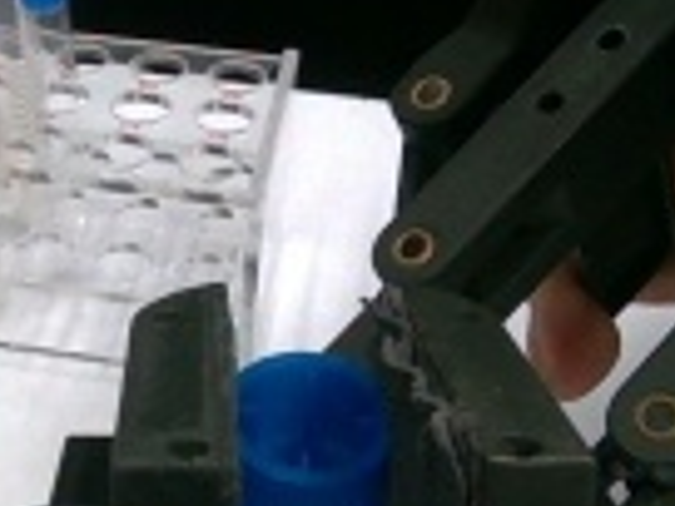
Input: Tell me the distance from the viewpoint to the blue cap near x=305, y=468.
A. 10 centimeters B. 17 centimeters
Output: A
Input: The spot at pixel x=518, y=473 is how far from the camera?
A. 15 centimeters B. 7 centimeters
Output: B
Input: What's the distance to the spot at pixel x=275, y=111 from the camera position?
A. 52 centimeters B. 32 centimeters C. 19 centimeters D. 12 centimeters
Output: B
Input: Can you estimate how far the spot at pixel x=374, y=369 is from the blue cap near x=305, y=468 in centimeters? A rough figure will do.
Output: 1 centimeter.
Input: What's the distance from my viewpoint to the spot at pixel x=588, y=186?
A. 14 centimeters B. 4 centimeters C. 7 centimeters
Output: A
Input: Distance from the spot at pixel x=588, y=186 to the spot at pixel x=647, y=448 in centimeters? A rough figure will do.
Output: 4 centimeters.
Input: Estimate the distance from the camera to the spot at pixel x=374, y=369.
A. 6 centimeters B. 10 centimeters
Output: B
